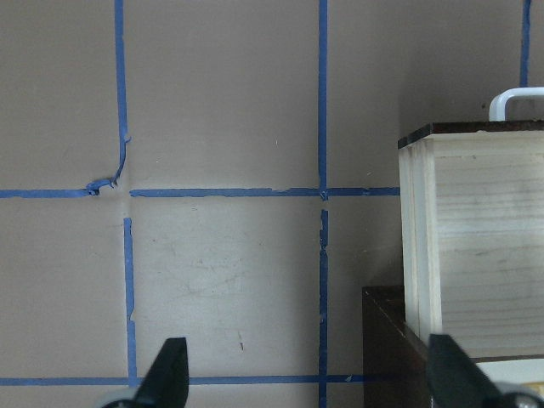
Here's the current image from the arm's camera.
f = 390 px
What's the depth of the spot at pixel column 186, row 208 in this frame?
18.7 in.
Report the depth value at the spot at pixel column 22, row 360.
19.1 in.
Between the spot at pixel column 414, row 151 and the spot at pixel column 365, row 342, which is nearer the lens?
The spot at pixel column 414, row 151.
